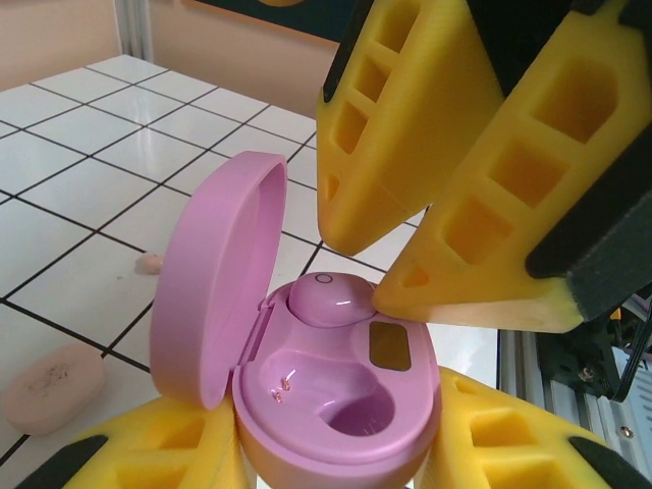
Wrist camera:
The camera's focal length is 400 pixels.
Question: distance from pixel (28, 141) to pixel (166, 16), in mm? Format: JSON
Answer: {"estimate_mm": 383}

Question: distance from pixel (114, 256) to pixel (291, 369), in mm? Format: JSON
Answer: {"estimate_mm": 349}

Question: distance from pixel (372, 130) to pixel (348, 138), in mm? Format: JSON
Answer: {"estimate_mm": 13}

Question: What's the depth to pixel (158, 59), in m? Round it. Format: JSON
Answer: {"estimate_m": 0.77}

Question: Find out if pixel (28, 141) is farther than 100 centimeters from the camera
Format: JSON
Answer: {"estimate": false}

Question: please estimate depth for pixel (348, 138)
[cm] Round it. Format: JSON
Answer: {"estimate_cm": 10}

